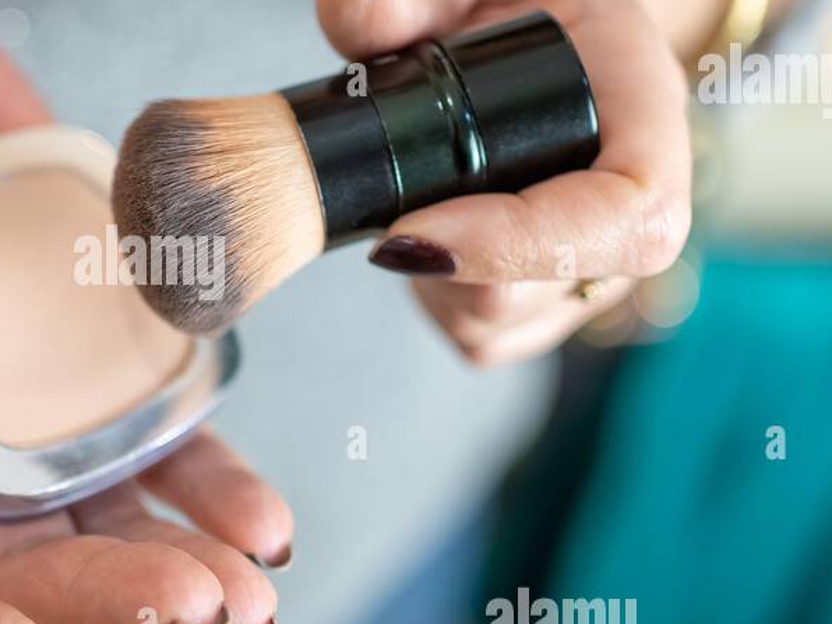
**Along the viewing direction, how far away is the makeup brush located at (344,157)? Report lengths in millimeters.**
315 millimeters.

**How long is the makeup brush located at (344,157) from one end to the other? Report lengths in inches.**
3.3 inches.

